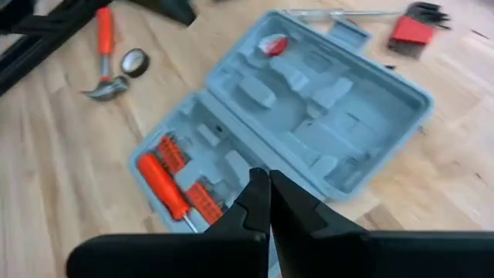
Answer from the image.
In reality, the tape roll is 4.3 cm wide.
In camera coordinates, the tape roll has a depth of 36.9 cm.
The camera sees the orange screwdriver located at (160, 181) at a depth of 27.5 cm.
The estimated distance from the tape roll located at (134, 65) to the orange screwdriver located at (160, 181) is 19.6 cm.
